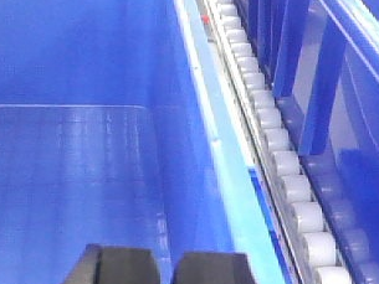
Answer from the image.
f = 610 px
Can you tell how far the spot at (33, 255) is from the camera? 43.2 cm
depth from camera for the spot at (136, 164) 52.2 cm
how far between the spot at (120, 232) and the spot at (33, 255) 6.7 cm
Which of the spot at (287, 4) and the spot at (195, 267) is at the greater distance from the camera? the spot at (287, 4)
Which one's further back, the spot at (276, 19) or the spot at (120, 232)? the spot at (276, 19)
